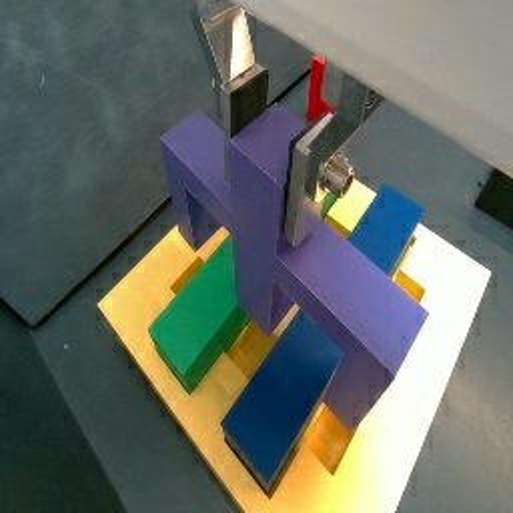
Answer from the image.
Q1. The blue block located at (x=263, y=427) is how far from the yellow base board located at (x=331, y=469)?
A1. 8.7 centimeters.

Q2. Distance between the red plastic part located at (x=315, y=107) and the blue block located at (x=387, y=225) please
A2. 23.3 centimeters.

